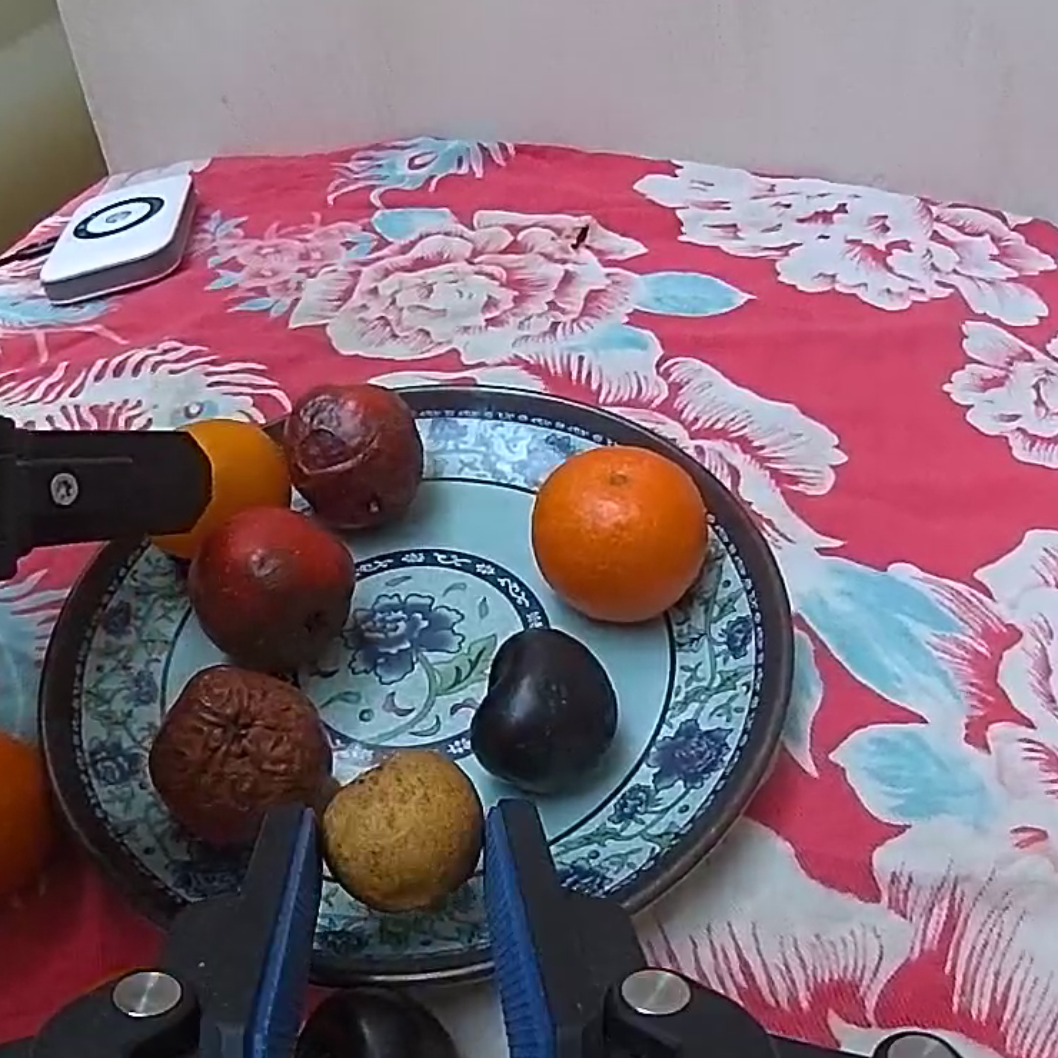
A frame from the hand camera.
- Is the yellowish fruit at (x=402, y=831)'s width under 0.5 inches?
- no
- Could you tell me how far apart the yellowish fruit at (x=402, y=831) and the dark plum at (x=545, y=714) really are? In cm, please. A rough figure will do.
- ~3 centimeters
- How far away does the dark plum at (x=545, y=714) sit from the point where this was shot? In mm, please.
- ~139 millimeters
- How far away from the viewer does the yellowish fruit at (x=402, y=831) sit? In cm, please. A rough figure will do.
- ~12 centimeters
